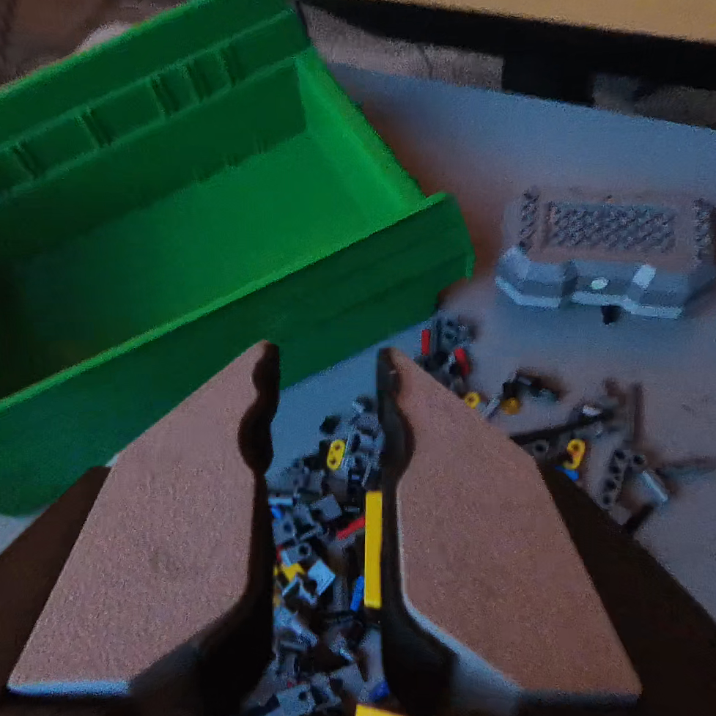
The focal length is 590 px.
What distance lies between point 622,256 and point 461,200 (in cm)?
11.8

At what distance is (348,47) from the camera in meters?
1.560

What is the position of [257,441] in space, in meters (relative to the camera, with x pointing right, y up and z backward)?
(-0.018, -0.015, -0.102)

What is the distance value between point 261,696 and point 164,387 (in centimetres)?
14.7

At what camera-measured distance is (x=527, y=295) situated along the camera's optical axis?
12.55 inches

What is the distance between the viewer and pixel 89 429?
273 millimetres

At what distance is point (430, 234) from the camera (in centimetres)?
27.1

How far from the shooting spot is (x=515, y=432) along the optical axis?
11.66 inches

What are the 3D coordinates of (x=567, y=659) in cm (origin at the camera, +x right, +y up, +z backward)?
(2.4, -3.4, -6.5)

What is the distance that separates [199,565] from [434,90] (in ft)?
1.401

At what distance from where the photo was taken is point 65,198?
0.392m

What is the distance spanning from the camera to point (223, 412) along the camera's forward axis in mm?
105

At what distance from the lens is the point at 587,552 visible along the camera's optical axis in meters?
0.079
